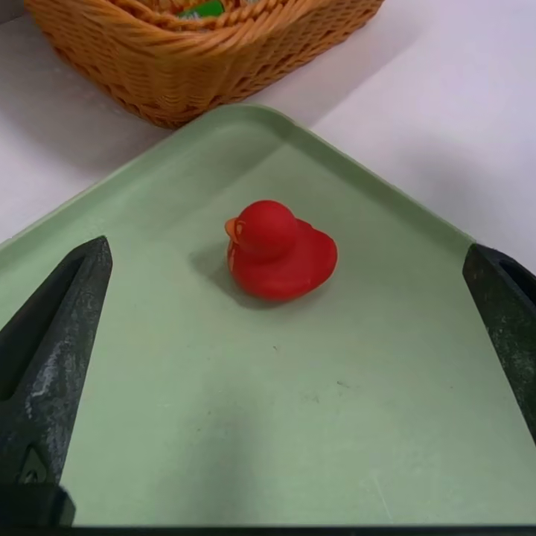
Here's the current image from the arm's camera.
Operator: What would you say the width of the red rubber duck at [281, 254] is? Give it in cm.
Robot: Approximately 5.1 centimeters
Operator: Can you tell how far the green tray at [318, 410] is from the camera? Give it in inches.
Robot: Approximately 8.0 inches
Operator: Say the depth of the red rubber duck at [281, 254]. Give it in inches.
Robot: Approximately 8.3 inches
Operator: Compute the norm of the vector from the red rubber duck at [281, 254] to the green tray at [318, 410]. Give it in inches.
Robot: Approximately 2.7 inches
